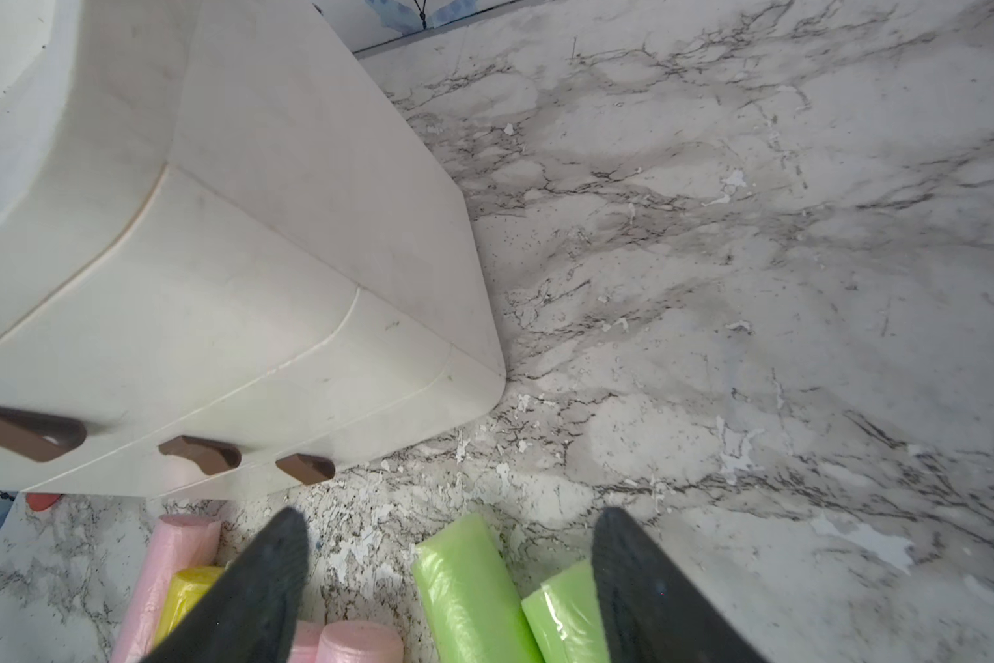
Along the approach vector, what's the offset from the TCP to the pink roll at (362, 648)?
about 6.8 cm
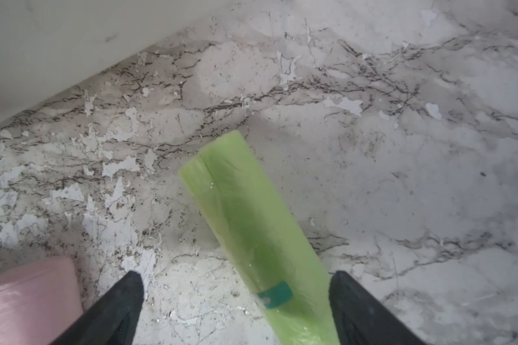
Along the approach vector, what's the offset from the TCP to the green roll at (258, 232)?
about 3.4 cm
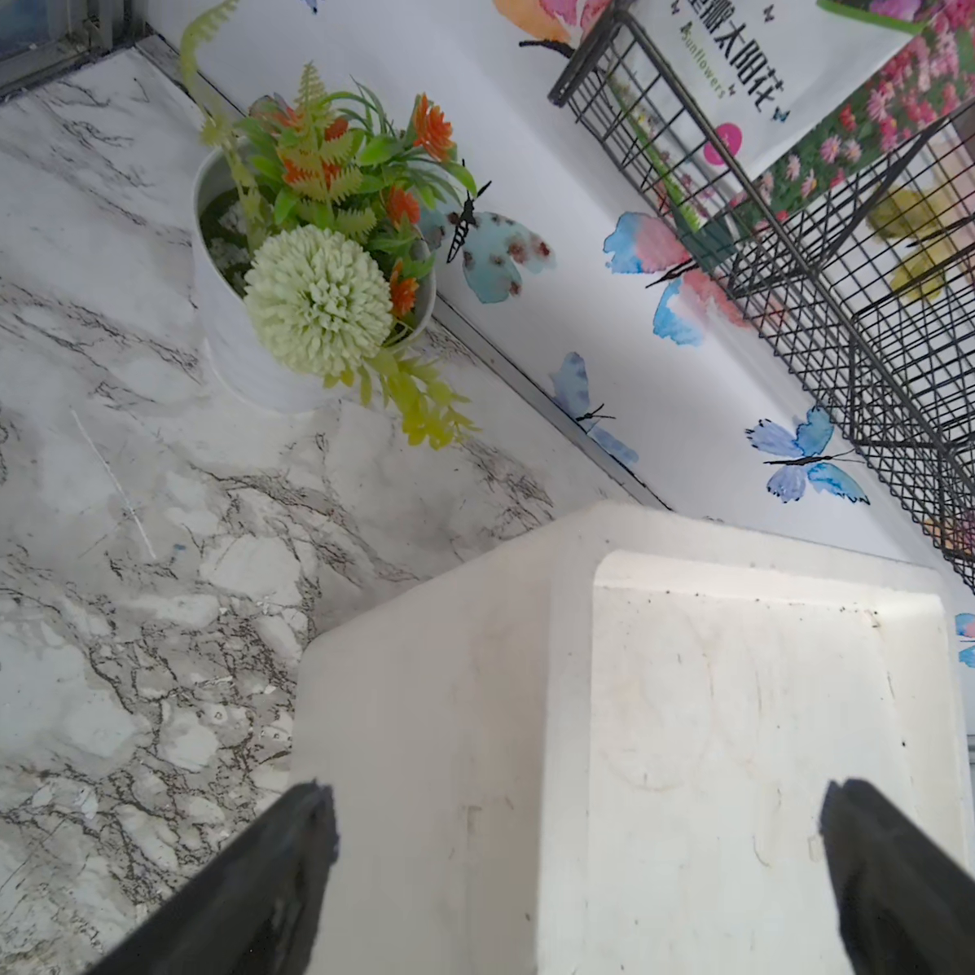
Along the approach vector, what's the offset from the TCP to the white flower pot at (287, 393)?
about 27.2 cm
